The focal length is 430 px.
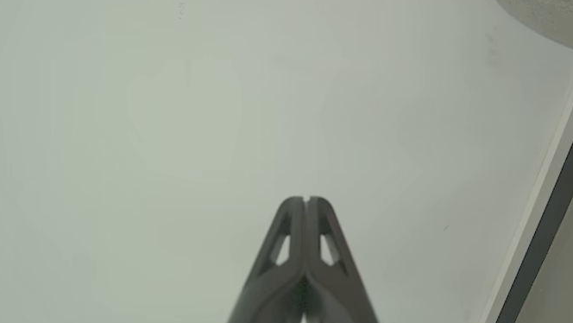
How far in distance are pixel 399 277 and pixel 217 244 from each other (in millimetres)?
317

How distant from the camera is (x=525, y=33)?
0.533 meters

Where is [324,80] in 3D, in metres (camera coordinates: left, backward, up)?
(-0.050, -0.559, 0.107)

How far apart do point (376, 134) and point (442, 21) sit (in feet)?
0.558

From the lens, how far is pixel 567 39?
0.961 feet

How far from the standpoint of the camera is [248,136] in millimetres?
592

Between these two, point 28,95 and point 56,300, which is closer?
point 28,95

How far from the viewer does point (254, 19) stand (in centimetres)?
52.6

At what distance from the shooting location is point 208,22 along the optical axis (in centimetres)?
52.7

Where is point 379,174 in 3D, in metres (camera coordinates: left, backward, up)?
(-0.139, -0.621, -0.021)

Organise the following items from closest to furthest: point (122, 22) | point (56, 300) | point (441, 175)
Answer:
point (122, 22) < point (441, 175) < point (56, 300)

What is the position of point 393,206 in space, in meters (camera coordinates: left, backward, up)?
(-0.168, -0.646, -0.072)

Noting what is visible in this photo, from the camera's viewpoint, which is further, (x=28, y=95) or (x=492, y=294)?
(x=492, y=294)

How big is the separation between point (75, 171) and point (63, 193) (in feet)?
0.146

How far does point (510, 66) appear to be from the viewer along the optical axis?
0.553 m

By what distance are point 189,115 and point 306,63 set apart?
0.173 meters

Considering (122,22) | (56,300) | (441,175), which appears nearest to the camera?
(122,22)

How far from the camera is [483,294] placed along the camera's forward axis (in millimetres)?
729

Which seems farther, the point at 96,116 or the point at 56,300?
the point at 56,300

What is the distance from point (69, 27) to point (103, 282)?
408mm

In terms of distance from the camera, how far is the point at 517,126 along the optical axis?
0.590 metres

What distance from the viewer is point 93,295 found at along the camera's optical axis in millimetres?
711

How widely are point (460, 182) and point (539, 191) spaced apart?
0.434 ft
